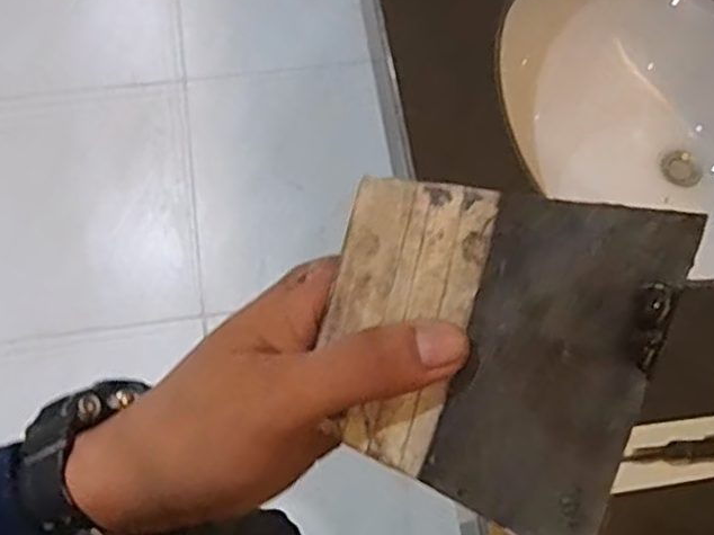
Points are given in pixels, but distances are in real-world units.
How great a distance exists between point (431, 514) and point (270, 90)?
1.043m

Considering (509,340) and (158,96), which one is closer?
(509,340)

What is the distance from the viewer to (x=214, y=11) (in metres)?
1.891

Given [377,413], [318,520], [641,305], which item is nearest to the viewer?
[641,305]

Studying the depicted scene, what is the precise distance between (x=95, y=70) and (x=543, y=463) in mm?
1826

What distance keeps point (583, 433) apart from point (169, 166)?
1.623 m

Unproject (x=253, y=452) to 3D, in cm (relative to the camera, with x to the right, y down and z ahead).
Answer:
(-3.0, 5.5, 21.6)

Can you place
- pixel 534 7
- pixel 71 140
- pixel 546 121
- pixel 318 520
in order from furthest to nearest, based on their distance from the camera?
1. pixel 71 140
2. pixel 318 520
3. pixel 546 121
4. pixel 534 7

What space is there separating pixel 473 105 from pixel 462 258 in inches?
29.79

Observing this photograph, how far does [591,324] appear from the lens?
219mm

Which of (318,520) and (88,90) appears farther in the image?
(88,90)

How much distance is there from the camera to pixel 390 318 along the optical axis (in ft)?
0.760

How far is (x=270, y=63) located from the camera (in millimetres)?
1825

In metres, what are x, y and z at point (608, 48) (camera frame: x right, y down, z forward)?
(0.325, -0.282, 0.951)

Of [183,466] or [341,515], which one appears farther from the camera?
[341,515]

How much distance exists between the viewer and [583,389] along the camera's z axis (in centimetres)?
22.0

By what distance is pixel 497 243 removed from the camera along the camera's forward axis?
0.224m

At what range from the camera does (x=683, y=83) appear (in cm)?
93.8

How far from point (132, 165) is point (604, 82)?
1.141 metres

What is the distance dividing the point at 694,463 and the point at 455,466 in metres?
0.528

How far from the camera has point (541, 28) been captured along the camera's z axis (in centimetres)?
93.0

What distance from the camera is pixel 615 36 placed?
3.086ft

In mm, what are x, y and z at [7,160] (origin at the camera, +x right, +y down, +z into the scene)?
(-840, -257, 1763)
